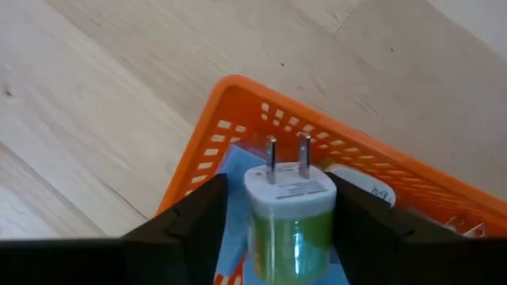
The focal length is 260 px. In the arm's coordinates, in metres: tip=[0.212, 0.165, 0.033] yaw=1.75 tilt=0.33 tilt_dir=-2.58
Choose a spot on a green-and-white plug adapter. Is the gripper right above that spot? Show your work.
Green-and-white plug adapter: pixel (289, 210)
Going straight down, the gripper lands at: (277, 184)
Offset right in the image ≈ 0.005 m
Offset up in the image ≈ -0.001 m
Image right, in the arm's axes = (cos(yaw), sin(yaw)) = (cos(1.75), sin(1.75)) = (-0.178, 0.984)
Image up, in the arm's axes = (-sin(yaw), cos(yaw)) = (-0.984, -0.178)
Move = offset right × image right + offset up × image up = 0.005 × (-0.178, 0.984) + (-0.001) × (-0.984, -0.178) = (0.000, 0.005) m
Goal = tip + move = (0.212, 0.165) + (0.000, 0.005) = (0.212, 0.170) m
Distance to move = √(0.000² + 0.005²) = 0.005 m
Lined up (within 0.02 m)? 0.005 < 0.02, so yes
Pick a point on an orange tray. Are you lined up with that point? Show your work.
Orange tray: pixel (237, 119)
Going straight down, the gripper lands at: (277, 184)
Offset right in the image ≈ -0.019 m
Offset up in the image ≈ 0.028 m
Image right, in the arm's axes = (cos(yaw), sin(yaw)) = (cos(1.75), sin(1.75)) = (-0.178, 0.984)
Image up, in the arm's axes = (-sin(yaw), cos(yaw)) = (-0.984, -0.178)
Move = offset right × image right + offset up × image up = -0.019 × (-0.178, 0.984) + 0.028 × (-0.984, -0.178) = (-0.024, -0.024) m
Goal = tip + move = (0.212, 0.165) + (-0.024, -0.024) = (0.188, 0.141) m
Distance to move = √((-0.024)² + (-0.024)²) = 0.034 m
Lined up (within 0.02 m)? 0.034 ≥ 0.02, so no
